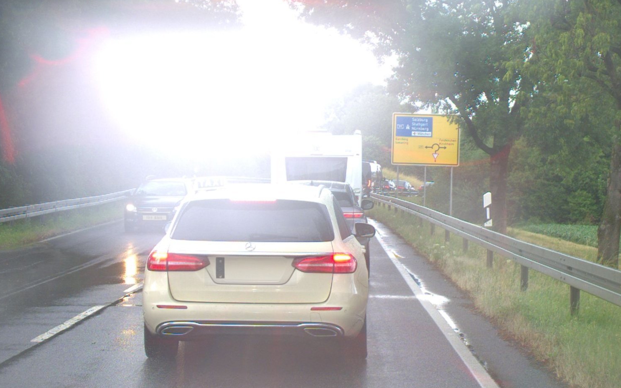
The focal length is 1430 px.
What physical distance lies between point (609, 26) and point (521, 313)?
41.5 feet

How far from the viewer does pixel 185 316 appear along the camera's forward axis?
35.5ft

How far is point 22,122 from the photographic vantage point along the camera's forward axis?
126ft

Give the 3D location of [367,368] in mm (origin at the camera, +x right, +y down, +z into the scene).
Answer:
(461, 1411, 11607)

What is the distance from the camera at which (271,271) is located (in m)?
10.9

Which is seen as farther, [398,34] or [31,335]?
[398,34]

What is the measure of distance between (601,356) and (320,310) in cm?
238

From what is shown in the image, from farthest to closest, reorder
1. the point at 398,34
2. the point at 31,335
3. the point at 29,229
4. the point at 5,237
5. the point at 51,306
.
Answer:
1. the point at 398,34
2. the point at 29,229
3. the point at 5,237
4. the point at 51,306
5. the point at 31,335

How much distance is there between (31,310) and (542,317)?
18.6 ft

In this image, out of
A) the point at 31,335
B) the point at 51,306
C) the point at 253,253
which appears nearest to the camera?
the point at 253,253

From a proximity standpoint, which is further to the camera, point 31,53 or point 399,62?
point 399,62

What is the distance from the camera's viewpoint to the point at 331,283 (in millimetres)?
10851

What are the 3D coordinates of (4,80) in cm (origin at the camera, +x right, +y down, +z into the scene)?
(-799, -293, 3757)

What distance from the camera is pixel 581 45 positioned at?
85.8ft

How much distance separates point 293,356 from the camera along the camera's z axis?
1077 centimetres

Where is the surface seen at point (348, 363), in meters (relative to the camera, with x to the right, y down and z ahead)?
(0.30, 1.33, 11.26)

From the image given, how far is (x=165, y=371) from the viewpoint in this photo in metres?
10.9

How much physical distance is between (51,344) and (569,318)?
216 inches

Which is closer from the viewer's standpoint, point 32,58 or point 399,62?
point 32,58

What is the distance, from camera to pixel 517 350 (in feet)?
43.0

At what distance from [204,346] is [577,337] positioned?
149 inches

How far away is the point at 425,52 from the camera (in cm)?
4402

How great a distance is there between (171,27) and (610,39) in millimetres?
36847
